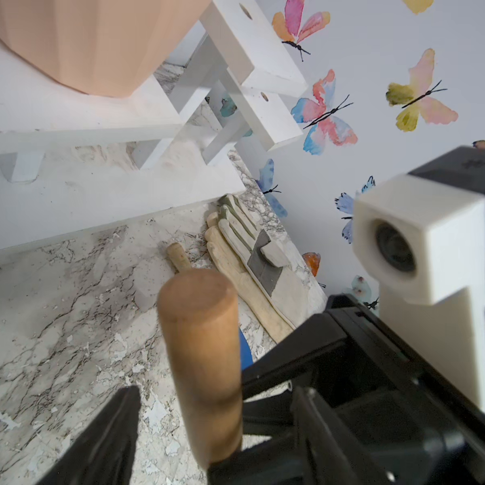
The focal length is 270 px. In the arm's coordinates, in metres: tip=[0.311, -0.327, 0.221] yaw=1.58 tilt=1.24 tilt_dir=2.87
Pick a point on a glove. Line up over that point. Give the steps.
Glove: at (247, 251)
Spot straight below the gripper: (54, 445)
Gap right in the picture ≈ 0.223 m
Gap up in the picture ≈ 0.277 m
Picture right, in the arm's axes = (cos(yaw), sin(yaw)) = (cos(1.58), sin(1.58)) = (-0.009, 1.000)
Picture up, in the arm's axes = (-sin(yaw), cos(yaw)) = (-1.000, -0.009)
Move = gap right * picture right + gap up * picture up = 0.223 * (-0.009, 1.000) + 0.277 * (-1.000, -0.009) = (-0.279, 0.221) m
Target = tip + move = (0.311, -0.327) + (-0.279, 0.221) = (0.032, -0.106) m
Distance to move = sqrt((-0.279)^2 + 0.221^2) = 0.356 m
Lined up already (within 0.02 m)? 0.356 >= 0.02, so no
